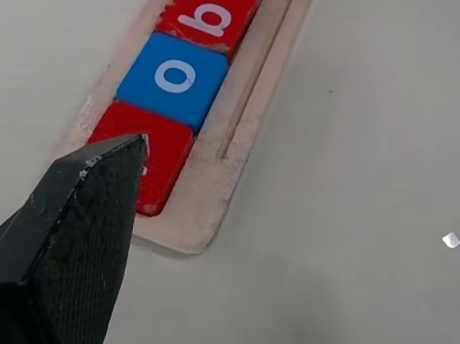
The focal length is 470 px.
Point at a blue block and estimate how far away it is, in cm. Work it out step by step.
Location: (174, 79)
Opposite edges: (135, 61), (214, 95)
Apparent size = sqrt((214 - 135)^2 + (95 - 61)^2) = 86 px
Actual size: about 3.1 cm
Distance = focal length * actual size / apparent size = 470 * 3.1 / 86 = 16.9 cm
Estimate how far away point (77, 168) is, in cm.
7.4
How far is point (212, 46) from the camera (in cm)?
17.1
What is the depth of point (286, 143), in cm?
16.6
